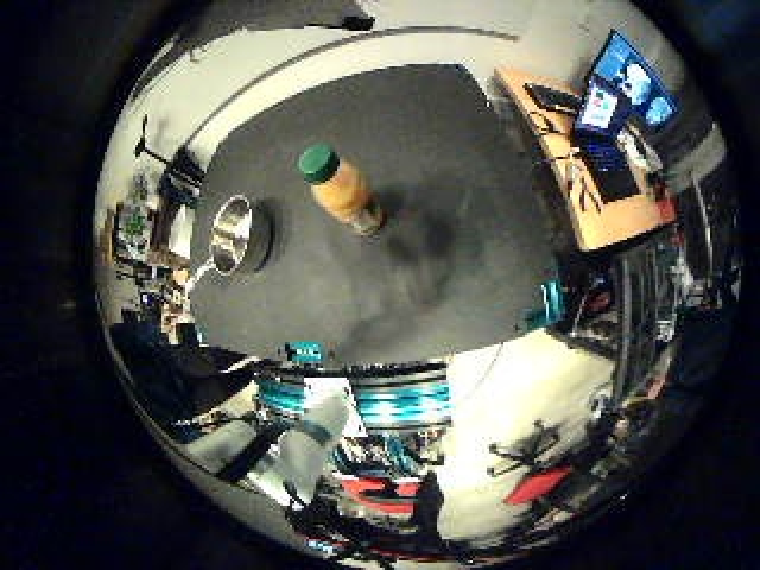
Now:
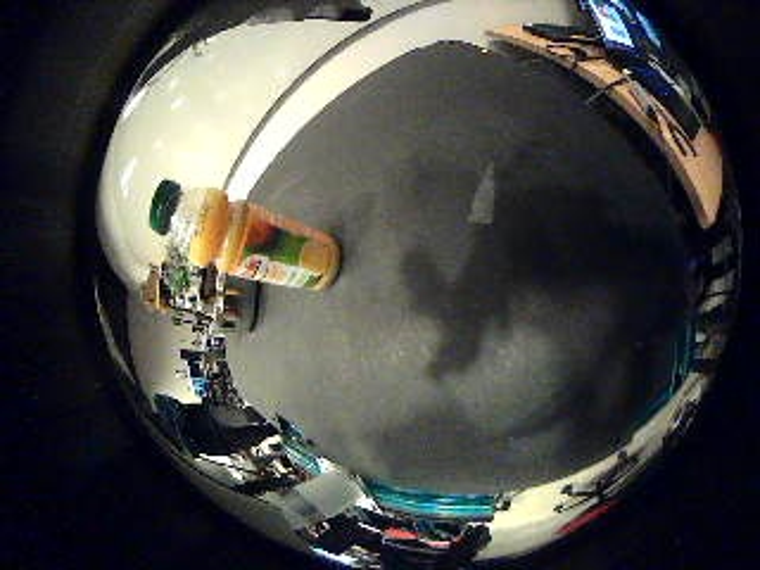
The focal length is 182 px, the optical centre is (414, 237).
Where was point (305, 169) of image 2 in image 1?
[327, 138]
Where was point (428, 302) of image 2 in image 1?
[435, 245]
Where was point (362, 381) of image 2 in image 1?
[394, 286]
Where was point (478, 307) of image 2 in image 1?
[456, 248]
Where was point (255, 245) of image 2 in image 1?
[366, 204]
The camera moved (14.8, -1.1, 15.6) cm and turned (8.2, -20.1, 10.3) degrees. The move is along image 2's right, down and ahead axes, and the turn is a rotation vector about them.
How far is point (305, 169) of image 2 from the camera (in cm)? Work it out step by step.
Same point in image 1: (327, 138)
Lens distortion: too large to triangulate
Estimated depth ≈ 37.5 cm
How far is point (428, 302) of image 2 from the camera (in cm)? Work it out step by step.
Same point in image 1: (435, 245)
Lens distortion: small
With the camera's turn undone = (435, 245) rotated by (-8.2, 20.1, -10.3) degrees = (510, 263)
Parallax in x = 510 - 428 = 82 px
Pixels from centre = 510 - 414 = 96 px
Depth = (focal length * move right - pixels from centre * move ahead) / parallax = (182 * 14.8 - 96 * 15.6) / 82 = (2693.6 - 1497.6) / 82 = 1196 / 82 = 14.6 cm
